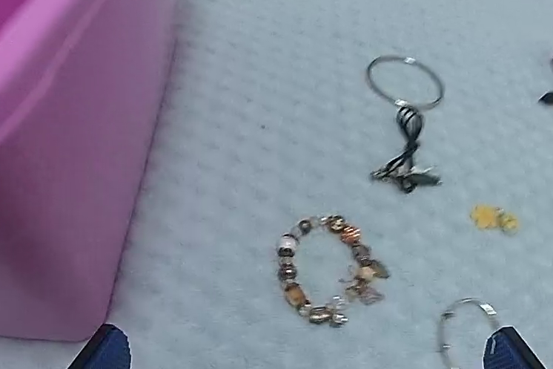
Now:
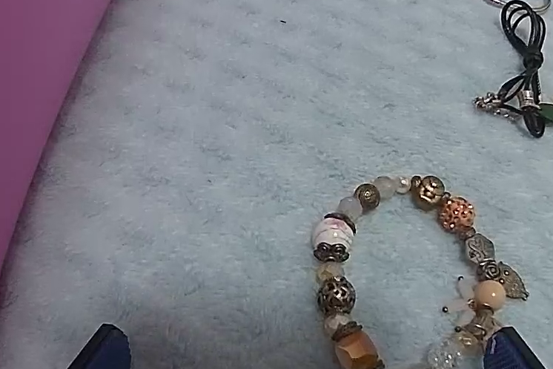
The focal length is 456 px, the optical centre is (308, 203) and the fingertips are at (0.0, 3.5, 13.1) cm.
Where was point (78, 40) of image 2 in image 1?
[146, 137]
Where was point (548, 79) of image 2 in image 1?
[423, 155]
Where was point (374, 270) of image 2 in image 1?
[307, 261]
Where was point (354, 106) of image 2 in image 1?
[301, 178]
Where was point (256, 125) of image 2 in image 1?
[248, 189]
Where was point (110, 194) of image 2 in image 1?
[171, 224]
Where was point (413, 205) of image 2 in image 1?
[329, 230]
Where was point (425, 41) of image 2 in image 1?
[347, 136]
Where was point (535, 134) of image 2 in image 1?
[407, 191]
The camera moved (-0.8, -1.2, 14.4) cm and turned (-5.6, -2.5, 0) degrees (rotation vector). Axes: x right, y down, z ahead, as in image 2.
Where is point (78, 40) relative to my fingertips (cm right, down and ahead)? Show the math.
In image 1: (146, 137)
Lens distortion: too large to triangulate
Estimated depth ≈ 15.5 cm
Right of the camera ≈ -9.1 cm
Down from the camera ≈ -6.4 cm
From the fingertips = (right, down, depth) - fingertips = (-9.1, -6.4, 15.5) - (0.0, 3.5, 13.1) = (-9.1, -9.9, 2.4) cm
Is that point where the fingertips would close? no
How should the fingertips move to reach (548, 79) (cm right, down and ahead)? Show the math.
In image 1: (423, 155)
Lens distortion: too large to triangulate
Estimated depth ≈ 18.6 cm
Right of the camera ≈ 11.2 cm
Down from the camera ≈ -5.8 cm
From the fingertips = (right, down, depth) - fingertips = (11.2, -5.8, 18.6) - (0.0, 3.5, 13.1) = (11.2, -9.3, 5.5) cm
Is that point where the fingertips would close? no
